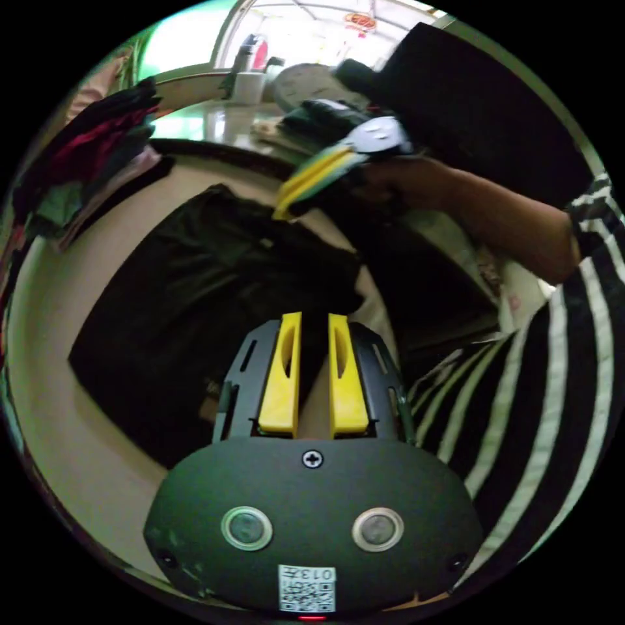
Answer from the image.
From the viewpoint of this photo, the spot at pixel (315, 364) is 10.4 inches away.
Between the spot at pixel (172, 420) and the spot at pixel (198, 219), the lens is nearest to the spot at pixel (172, 420).
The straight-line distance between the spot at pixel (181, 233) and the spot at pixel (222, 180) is 7.8 inches.
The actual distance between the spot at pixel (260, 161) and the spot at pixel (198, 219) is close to 9.4 inches.
